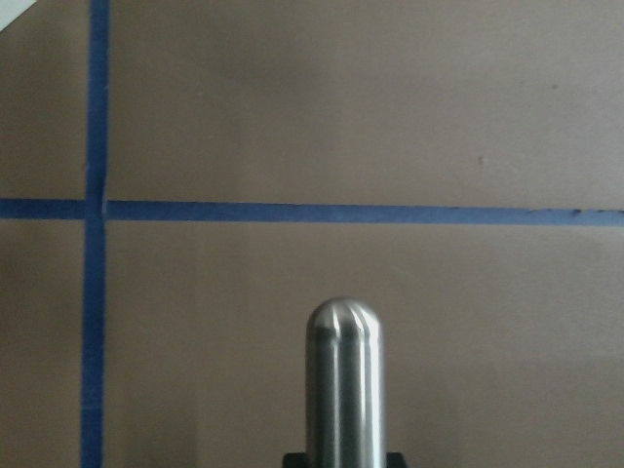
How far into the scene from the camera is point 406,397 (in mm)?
241

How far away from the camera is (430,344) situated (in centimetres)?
24.7

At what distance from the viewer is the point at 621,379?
0.879 ft

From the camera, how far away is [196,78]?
0.241m

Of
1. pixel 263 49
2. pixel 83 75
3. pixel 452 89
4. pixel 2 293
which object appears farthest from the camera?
pixel 452 89

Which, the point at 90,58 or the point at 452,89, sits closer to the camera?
the point at 90,58

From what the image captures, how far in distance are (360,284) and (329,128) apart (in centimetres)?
8.8

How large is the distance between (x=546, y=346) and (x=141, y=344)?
0.727 ft

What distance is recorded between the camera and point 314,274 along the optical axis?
0.240 meters

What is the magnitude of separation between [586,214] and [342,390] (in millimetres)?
209

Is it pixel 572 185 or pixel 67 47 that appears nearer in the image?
pixel 67 47

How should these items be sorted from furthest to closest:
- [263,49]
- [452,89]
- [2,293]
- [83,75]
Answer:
[452,89]
[263,49]
[83,75]
[2,293]

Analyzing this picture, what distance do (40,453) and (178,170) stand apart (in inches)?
5.76

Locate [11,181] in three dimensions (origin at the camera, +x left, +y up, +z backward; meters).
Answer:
(0.144, 0.026, -0.216)

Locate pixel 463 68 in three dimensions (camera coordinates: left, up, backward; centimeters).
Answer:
(-9.2, 10.2, -27.5)

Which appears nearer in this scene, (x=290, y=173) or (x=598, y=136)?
(x=290, y=173)

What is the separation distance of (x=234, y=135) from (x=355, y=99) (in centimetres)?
7.2

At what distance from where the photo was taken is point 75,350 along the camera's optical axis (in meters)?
0.212

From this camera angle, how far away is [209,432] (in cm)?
21.8

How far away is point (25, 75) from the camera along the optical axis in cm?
22.4

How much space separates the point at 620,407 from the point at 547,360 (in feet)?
0.182

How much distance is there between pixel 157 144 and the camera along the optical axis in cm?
23.2

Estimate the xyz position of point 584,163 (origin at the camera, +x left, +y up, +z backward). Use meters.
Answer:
(-0.170, 0.046, -0.283)
